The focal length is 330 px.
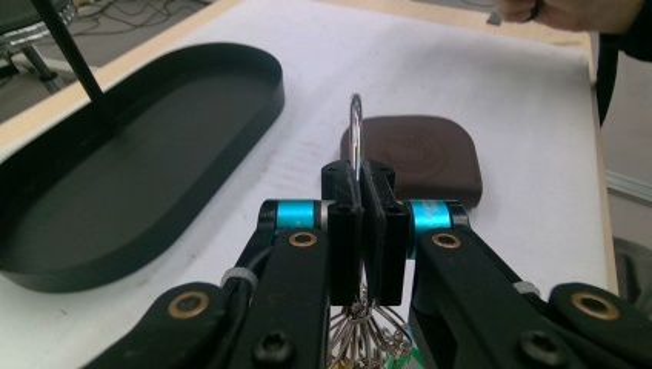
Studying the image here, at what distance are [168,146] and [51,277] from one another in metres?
0.144

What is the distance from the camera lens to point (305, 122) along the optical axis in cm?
33.3

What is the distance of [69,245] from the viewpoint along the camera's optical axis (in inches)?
9.50

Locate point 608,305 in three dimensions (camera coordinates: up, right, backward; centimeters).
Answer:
(-2.1, 4.9, -5.7)

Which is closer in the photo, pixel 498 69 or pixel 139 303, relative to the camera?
pixel 139 303

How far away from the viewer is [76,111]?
0.297m

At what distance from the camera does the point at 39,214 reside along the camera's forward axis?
0.260 m

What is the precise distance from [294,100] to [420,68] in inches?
6.29

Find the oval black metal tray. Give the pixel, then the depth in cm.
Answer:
[131,145], 31.2 cm

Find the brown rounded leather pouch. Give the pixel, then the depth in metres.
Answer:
(426, 157), 0.258 metres

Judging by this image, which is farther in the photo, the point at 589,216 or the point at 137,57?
the point at 137,57

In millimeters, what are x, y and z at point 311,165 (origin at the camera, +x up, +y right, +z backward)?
(17, -13, -294)

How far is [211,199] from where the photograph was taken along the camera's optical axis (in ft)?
0.879

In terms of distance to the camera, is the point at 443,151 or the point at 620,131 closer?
the point at 443,151

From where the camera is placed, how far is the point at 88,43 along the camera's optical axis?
5.815 ft

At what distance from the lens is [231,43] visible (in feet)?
1.243

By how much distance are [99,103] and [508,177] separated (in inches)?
14.50

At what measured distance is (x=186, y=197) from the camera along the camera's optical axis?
9.42 inches

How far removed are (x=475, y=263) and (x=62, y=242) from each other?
0.940 ft
